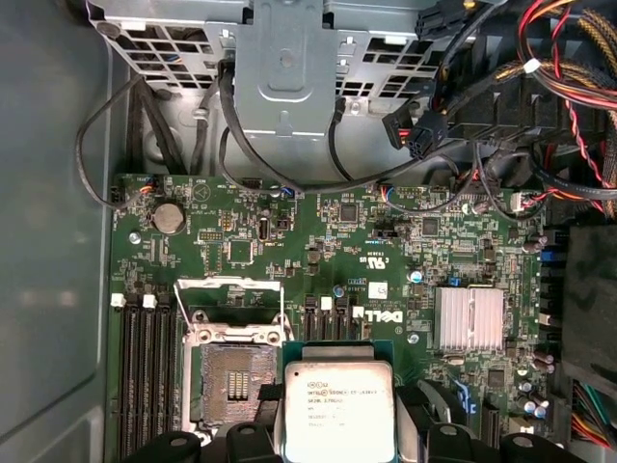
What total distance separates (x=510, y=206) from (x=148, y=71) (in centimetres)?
26.2

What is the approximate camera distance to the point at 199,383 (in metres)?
0.260

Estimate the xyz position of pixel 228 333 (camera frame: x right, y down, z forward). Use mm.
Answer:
(-54, 65, 256)

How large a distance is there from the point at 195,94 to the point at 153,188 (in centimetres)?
8.0

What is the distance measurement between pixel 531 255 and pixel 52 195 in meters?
0.305

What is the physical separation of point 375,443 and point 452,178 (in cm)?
18.6

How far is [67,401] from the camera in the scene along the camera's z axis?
0.218 meters

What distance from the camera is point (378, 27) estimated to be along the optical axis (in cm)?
18.7

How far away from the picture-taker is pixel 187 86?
0.865ft

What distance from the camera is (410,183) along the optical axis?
280mm

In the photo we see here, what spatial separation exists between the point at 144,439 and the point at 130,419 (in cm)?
1.7

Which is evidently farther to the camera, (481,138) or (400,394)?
(481,138)

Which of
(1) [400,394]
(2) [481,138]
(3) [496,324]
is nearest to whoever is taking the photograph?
(1) [400,394]

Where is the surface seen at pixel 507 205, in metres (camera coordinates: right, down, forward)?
(0.142, -0.022, 0.270)

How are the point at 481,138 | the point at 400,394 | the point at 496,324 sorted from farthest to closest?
the point at 496,324 > the point at 481,138 > the point at 400,394

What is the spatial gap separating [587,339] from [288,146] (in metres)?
0.227

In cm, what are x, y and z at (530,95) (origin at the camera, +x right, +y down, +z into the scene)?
(11.4, -7.2, 19.4)

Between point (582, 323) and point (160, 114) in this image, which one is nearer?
point (582, 323)

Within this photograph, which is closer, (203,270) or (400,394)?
(400,394)

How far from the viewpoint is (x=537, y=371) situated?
0.888ft

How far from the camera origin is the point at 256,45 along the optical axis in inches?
7.16

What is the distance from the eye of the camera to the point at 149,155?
0.909 ft

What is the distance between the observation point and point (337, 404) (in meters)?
0.143
